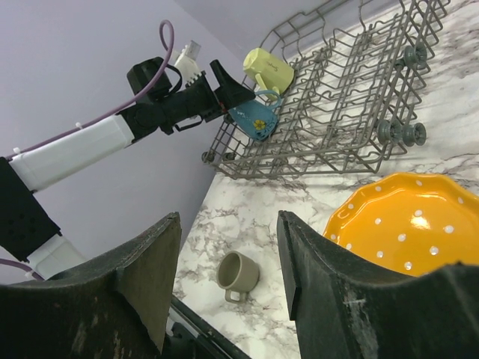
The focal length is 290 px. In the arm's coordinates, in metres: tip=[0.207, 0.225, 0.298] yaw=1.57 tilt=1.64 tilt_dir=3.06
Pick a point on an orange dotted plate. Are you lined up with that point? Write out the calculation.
Orange dotted plate: pixel (412, 224)
Going straight down, the gripper lands at: (448, 344)
Error right in the picture ≈ 0.033 m (as if seen from straight overhead; perspective puts the point's pixel left of the landing spot)
Error up in the picture ≈ 0.101 m
Picture right, in the arm's axes = (cos(yaw), sin(yaw)) = (cos(1.57), sin(1.57)) = (0.001, 1.000)
Picture up, in the arm's axes = (-sin(yaw), cos(yaw)) = (-1.000, 0.001)
Move = error right × picture right + error up × picture up = 0.033 × (0.001, 1.000) + 0.101 × (-1.000, 0.001) = (-0.101, 0.033) m
Goal = tip + move = (0.207, 0.225) + (-0.101, 0.033) = (0.106, 0.258) m
Length of the move = √((-0.101)² + 0.033²) = 0.106 m
Lined up (within 0.02 m)? 0.106 ≥ 0.02, so no
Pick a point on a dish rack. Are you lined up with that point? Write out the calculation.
Dish rack: pixel (346, 115)
Going straight down, the gripper lands at: (448, 344)
Error right in the picture ≈ 0.018 m (as if seen from straight overhead; perspective puts the point's pixel left of the landing spot)
Error up in the picture ≈ 0.369 m
Picture right, in the arm's axes = (cos(yaw), sin(yaw)) = (cos(1.57), sin(1.57)) = (0.001, 1.000)
Picture up, in the arm's axes = (-sin(yaw), cos(yaw)) = (-1.000, 0.001)
Move = error right × picture right + error up × picture up = 0.018 × (0.001, 1.000) + 0.369 × (-1.000, 0.001) = (-0.369, 0.018) m
Goal = tip + move = (0.207, 0.225) + (-0.369, 0.018) = (-0.162, 0.243) m
Length of the move = √((-0.369)² + 0.018²) = 0.369 m
Lined up (within 0.02 m)? 0.369 ≥ 0.02, so no
